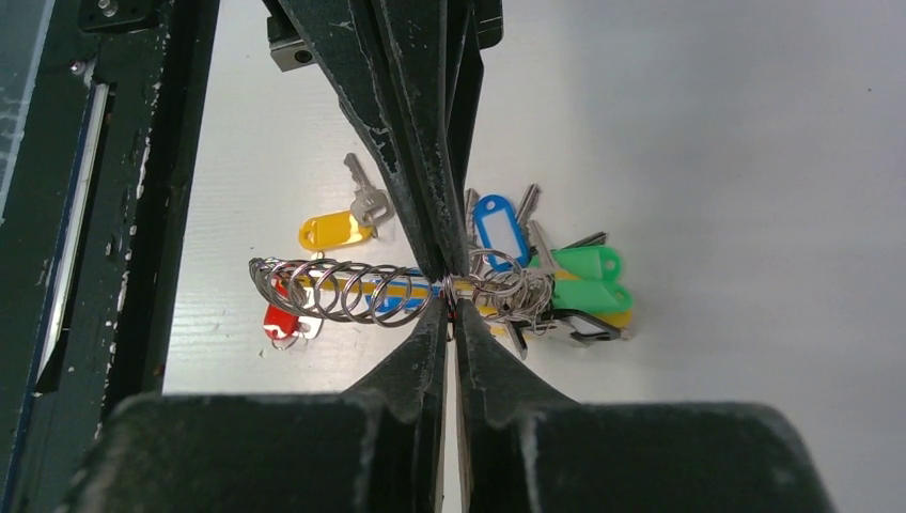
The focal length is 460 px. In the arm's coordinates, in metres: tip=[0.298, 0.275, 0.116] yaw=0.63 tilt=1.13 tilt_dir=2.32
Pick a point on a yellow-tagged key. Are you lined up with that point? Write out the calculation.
Yellow-tagged key: at (331, 230)
Going straight down, the gripper lands at: (499, 331)
Offset right in the picture ~ -0.101 m
Offset up in the picture ~ 0.063 m
Picture right, in the arm's axes = (cos(yaw), sin(yaw)) = (cos(0.63), sin(0.63)) = (0.808, 0.589)
Picture up, in the arm's axes = (-sin(yaw), cos(yaw)) = (-0.589, 0.808)
Move = offset right * picture right + offset up * picture up = -0.101 * (0.808, 0.589) + 0.063 * (-0.589, 0.808) = (-0.119, -0.009) m
Goal = tip + move = (0.298, 0.275) + (-0.119, -0.009) = (0.179, 0.266) m
Distance to move = sqrt((-0.119)**2 + (-0.009)**2) = 0.119 m
Lined up (within 0.02 m)? 0.119 >= 0.02, so no
